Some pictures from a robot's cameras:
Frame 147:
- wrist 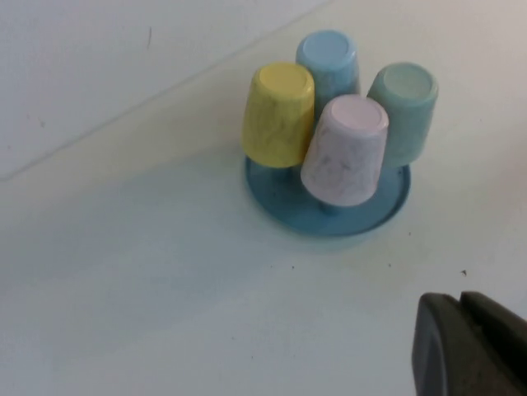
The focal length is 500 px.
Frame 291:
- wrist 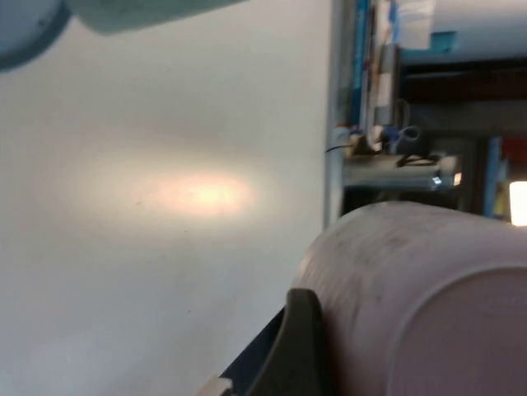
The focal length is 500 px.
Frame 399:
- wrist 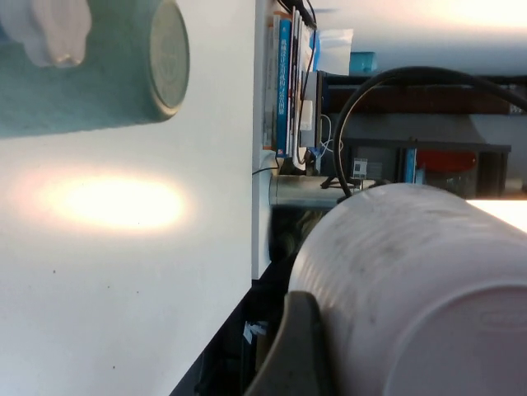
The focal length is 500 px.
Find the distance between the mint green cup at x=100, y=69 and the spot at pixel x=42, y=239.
Around 7 in, point to point.
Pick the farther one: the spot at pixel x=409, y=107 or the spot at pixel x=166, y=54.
The more distant is the spot at pixel x=409, y=107.
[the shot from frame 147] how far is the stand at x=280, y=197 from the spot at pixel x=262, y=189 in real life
About 1 in.
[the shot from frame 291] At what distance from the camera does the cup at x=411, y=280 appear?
About 4 in from the camera.
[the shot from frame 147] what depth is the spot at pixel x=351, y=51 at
Roughly 19 in from the viewpoint.
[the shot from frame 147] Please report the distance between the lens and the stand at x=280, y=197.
Maybe 22 in.
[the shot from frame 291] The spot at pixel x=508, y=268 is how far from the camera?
4 in or so.
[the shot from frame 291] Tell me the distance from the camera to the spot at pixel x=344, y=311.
The depth is 4 in.
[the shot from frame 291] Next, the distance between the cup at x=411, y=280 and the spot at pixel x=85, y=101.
Estimated: 11 in.
